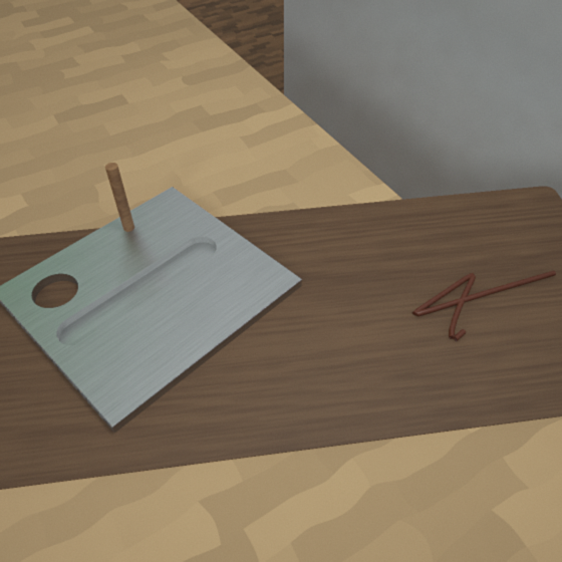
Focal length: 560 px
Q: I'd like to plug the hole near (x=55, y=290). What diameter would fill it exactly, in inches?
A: 1.3 in
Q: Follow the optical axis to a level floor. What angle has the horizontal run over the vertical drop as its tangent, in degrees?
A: 42 degrees
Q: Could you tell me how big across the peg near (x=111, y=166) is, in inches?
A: 0.4 in
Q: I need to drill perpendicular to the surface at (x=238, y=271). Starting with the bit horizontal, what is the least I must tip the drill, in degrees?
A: 90 degrees
